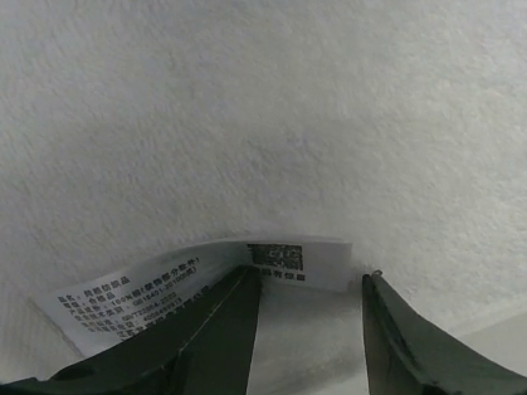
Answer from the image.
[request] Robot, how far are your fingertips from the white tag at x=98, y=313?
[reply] Around 59 mm to the white tag at x=98, y=313.
